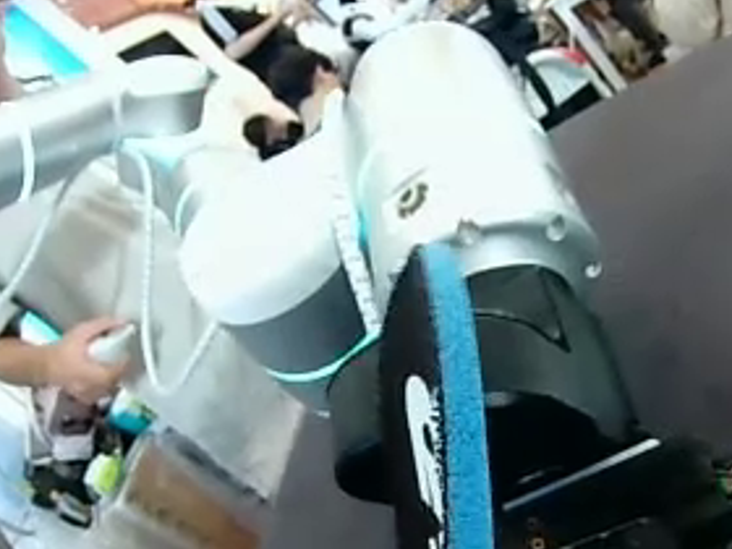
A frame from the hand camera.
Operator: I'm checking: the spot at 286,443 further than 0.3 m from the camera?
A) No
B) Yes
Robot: B) Yes
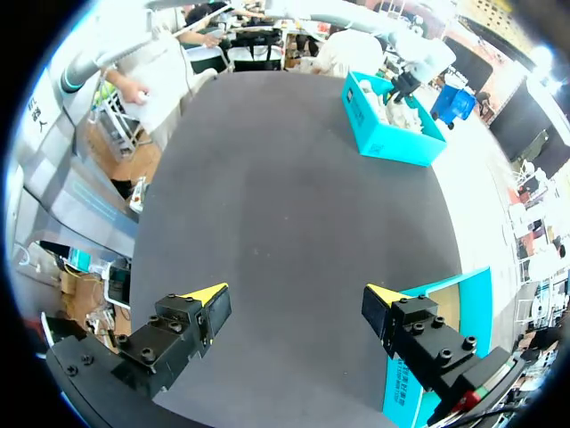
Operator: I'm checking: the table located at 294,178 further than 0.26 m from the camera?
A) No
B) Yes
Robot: B) Yes
